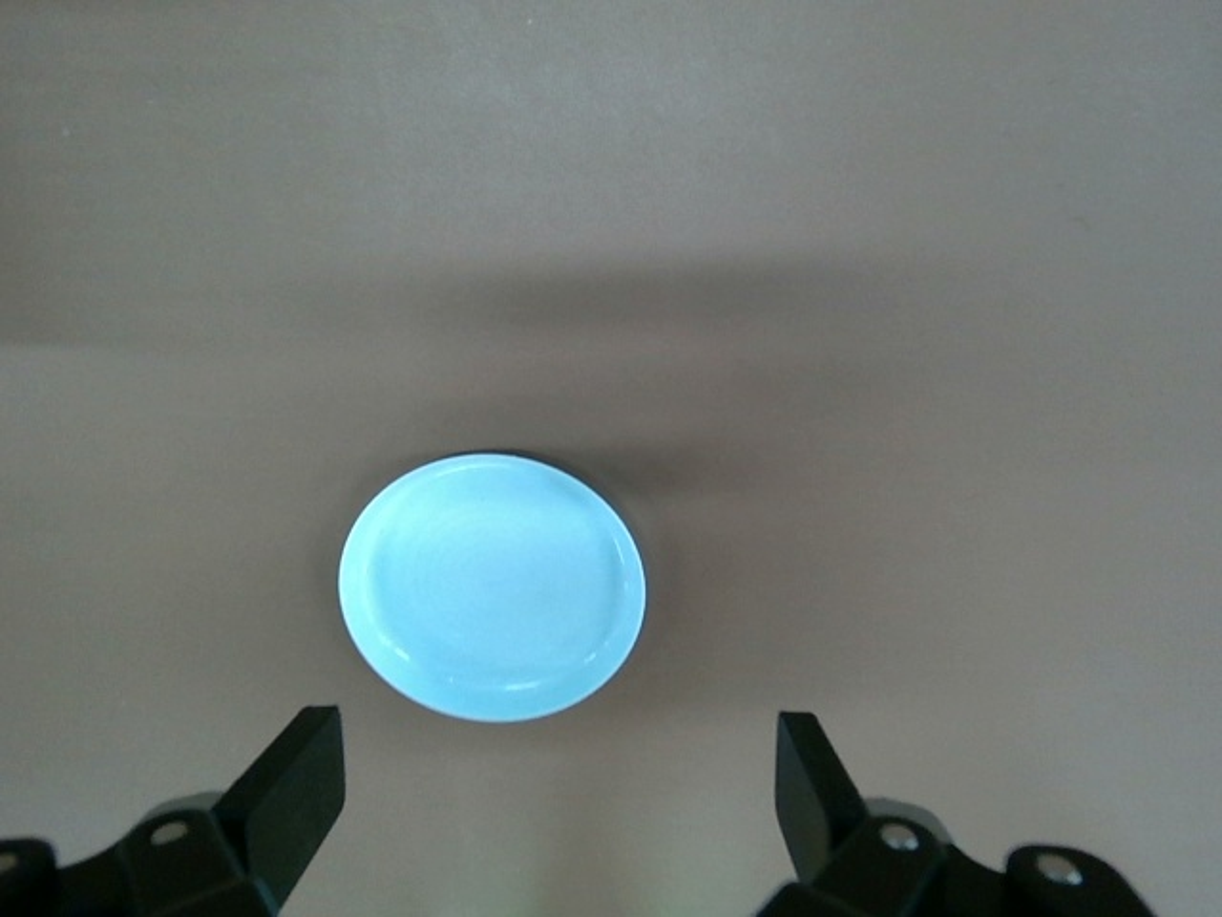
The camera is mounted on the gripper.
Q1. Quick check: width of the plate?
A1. 18.6 cm

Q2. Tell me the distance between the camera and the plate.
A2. 46.3 cm

